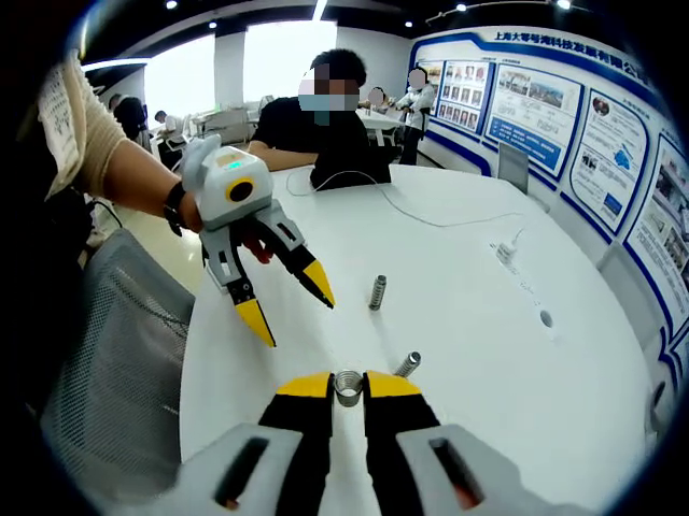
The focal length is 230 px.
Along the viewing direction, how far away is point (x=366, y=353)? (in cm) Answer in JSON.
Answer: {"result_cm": 25.8}
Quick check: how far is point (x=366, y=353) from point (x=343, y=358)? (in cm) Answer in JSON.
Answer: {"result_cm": 2.8}
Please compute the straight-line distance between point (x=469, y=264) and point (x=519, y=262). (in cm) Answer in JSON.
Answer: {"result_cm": 15.9}
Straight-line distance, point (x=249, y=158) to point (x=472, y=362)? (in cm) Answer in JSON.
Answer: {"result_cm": 34.3}
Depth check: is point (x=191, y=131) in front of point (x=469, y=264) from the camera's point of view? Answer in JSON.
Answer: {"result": false}
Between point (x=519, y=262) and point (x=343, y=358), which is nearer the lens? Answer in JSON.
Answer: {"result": "point (x=343, y=358)"}
